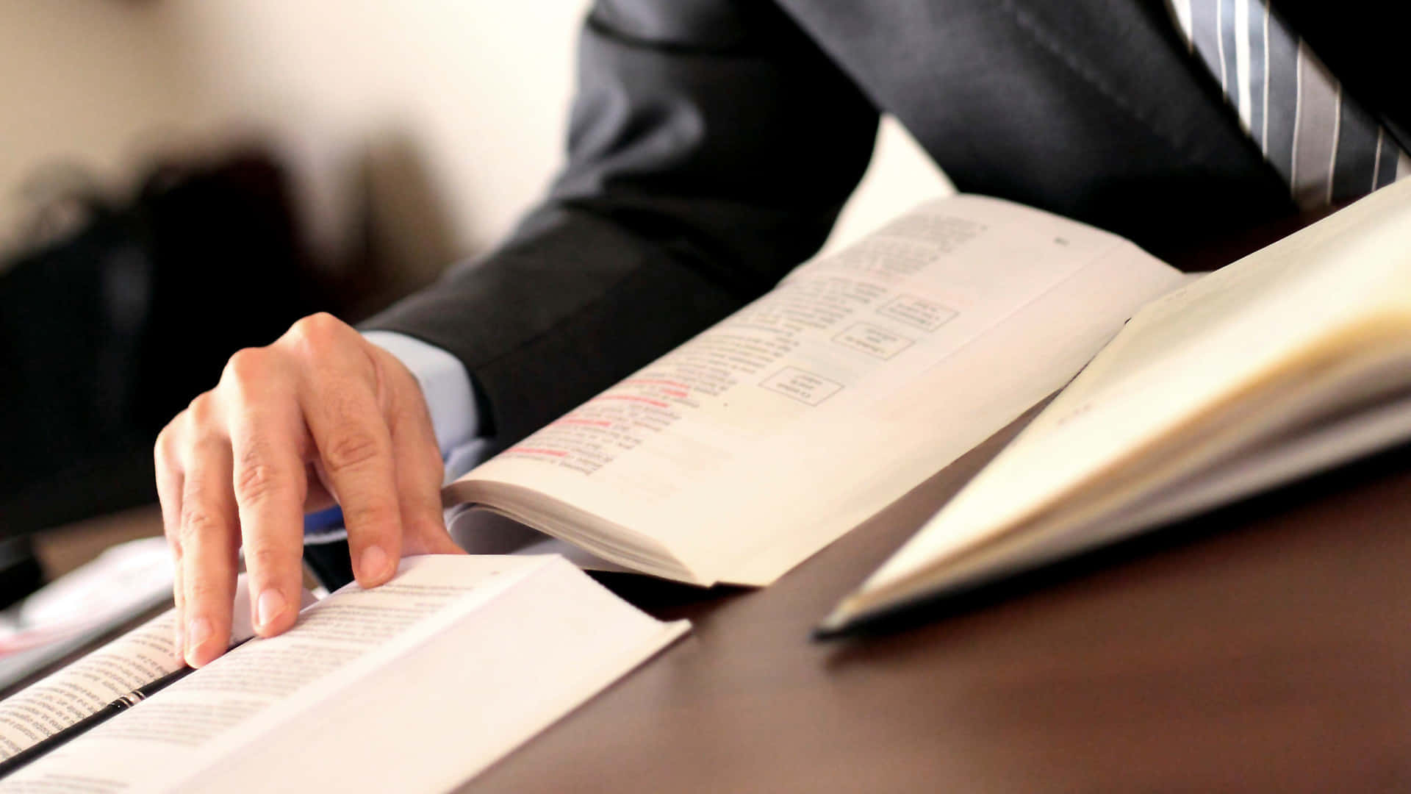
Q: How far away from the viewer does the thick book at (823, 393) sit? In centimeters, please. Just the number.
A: 55.8
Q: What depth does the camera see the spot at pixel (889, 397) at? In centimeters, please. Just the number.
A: 55.1
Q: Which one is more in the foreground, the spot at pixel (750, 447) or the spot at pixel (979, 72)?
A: spot at pixel (750, 447)
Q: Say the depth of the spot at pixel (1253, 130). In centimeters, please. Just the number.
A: 70.2
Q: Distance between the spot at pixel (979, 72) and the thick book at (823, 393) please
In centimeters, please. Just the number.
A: 29.0
